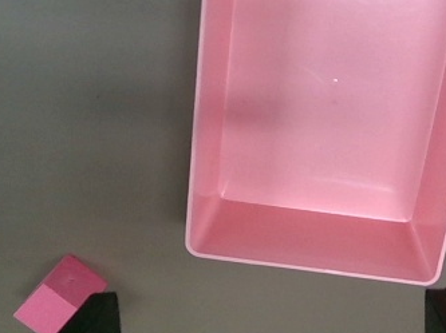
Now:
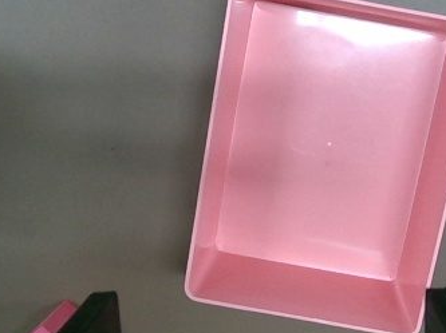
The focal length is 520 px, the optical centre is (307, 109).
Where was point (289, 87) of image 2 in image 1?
[288, 18]
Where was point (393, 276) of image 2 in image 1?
[409, 217]
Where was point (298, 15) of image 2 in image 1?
out of view
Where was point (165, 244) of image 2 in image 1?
[164, 193]
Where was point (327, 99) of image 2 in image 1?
[331, 30]
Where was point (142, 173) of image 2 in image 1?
[133, 120]
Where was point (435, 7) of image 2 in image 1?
out of view
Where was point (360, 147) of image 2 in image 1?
[370, 82]
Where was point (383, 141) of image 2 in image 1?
[395, 74]
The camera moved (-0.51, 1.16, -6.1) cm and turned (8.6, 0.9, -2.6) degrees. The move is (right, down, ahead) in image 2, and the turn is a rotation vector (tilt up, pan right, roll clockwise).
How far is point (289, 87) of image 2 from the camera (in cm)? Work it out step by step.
In image 1: (288, 18)
Lens distortion: small
Without the rotation = (288, 18) rotated by (-8.6, -0.9, 2.6) degrees = (282, 96)
Shift in y = 96 - 87 = 9 px, too small to triangulate
Depth ≈ 58.8 cm
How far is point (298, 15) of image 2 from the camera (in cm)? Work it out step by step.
In image 1: out of view, so can't triangulate
Depth ≈ 57.6 cm
